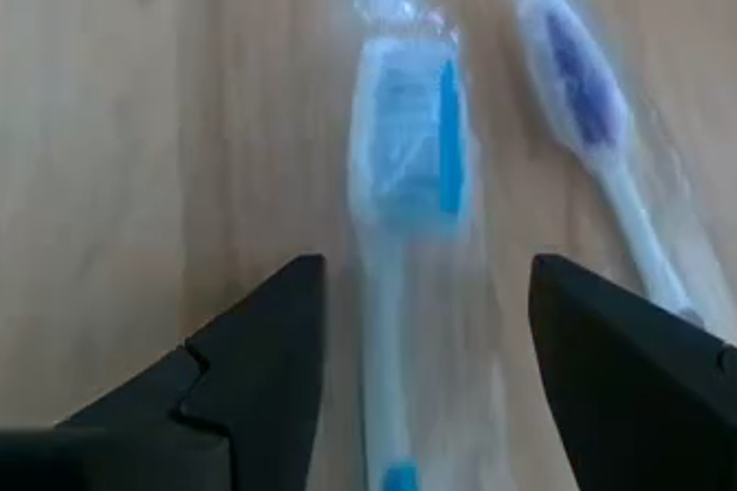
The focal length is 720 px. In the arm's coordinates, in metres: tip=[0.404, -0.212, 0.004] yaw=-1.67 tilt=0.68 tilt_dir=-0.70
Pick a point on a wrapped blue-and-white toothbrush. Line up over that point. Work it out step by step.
Wrapped blue-and-white toothbrush: pixel (405, 192)
Where the gripper would land: (407, 279)
Offset right in the image ≈ -0.001 m
Offset up in the image ≈ 0.014 m
Image right, in the arm's axes = (cos(yaw), sin(yaw)) = (cos(-1.67), sin(-1.67)) = (-0.099, -0.995)
Image up, in the arm's axes = (-sin(yaw), cos(yaw)) = (0.995, -0.099)
Move = offset right * image right + offset up * image up = -0.001 * (-0.099, -0.995) + 0.014 * (0.995, -0.099) = (0.014, 0.000) m
New position = tip + move = (0.404, -0.212) + (0.014, 0.000) = (0.418, -0.212) m
Distance to move = sqrt(0.014^2 + 0.000^2) = 0.014 m
Lined up to begin with (within 0.02 m)? 0.014 < 0.02, so yes
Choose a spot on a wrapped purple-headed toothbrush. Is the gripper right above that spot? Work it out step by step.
Wrapped purple-headed toothbrush: pixel (584, 102)
Where the gripper would land: (407, 279)
Offset right in the image ≈ 0.034 m
Offset up in the image ≈ 0.032 m
Image right, in the arm's axes = (cos(yaw), sin(yaw)) = (cos(-1.67), sin(-1.67)) = (-0.099, -0.995)
Image up, in the arm's axes = (-sin(yaw), cos(yaw)) = (0.995, -0.099)
Move = offset right * image right + offset up * image up = 0.034 * (-0.099, -0.995) + 0.032 * (0.995, -0.099) = (0.028, -0.037) m
New position = tip + move = (0.404, -0.212) + (0.028, -0.037) = (0.432, -0.249) m
Distance to move = sqrt(0.028^2 + (-0.037)^2) = 0.046 m
Lined up (within 0.02 m)? 0.046 >= 0.02, so no
